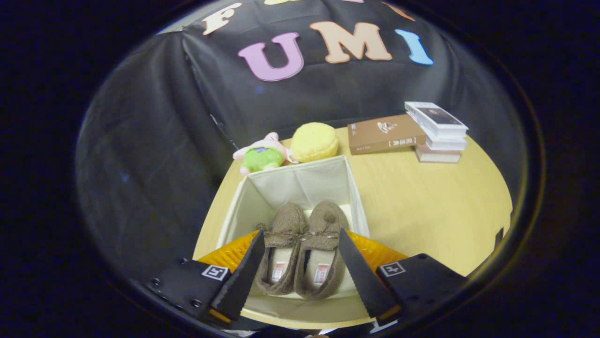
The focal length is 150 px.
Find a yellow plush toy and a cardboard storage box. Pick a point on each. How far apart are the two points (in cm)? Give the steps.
Yellow plush toy: pixel (315, 141), depth ≈ 44.8 cm
Cardboard storage box: pixel (307, 183), depth ≈ 29.2 cm
Offset in the image plane ≈ 13.6 cm
Depth offset = 44.8 − 29.2 = 15.6 cm
Straight-line distance = √(offset in the image plane² + depth offset²) = √(13.6² + 15.6²) = 20.7 cm
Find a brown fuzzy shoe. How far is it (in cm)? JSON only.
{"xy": [319, 265], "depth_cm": 22.7}
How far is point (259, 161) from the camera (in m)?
0.485
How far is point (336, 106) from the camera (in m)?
0.702
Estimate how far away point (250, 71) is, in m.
0.569
